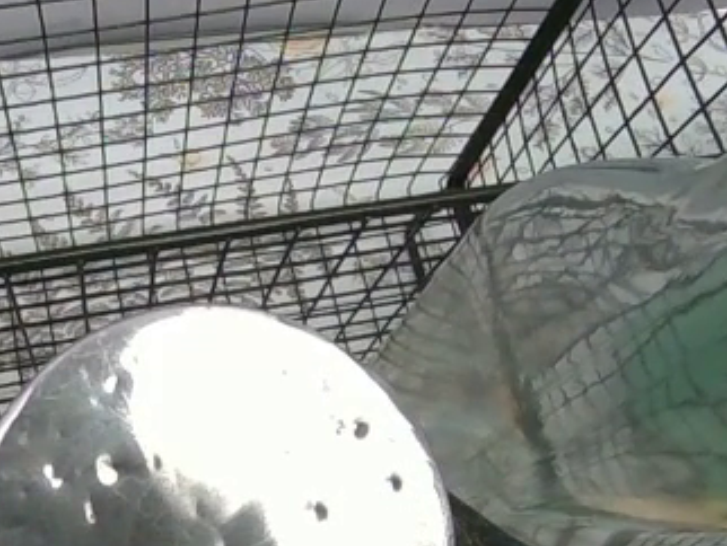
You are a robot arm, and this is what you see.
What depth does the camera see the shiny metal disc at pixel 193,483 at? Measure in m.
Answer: 0.096 m
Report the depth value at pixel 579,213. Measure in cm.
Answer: 13.0 cm
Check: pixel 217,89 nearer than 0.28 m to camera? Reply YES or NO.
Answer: NO
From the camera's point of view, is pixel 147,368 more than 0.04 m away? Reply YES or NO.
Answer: YES
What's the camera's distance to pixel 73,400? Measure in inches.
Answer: 3.8 in
